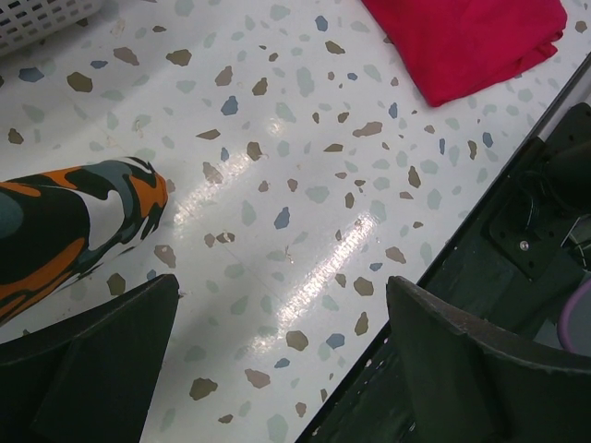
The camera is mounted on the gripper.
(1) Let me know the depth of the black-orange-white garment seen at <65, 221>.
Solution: Looks like 0.127 m.
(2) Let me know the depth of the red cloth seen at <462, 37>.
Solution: Looks like 0.336 m.
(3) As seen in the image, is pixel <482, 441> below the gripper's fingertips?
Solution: Yes.
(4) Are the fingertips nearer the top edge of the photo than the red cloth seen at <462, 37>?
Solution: No.
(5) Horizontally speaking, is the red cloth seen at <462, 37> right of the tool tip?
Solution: Yes.
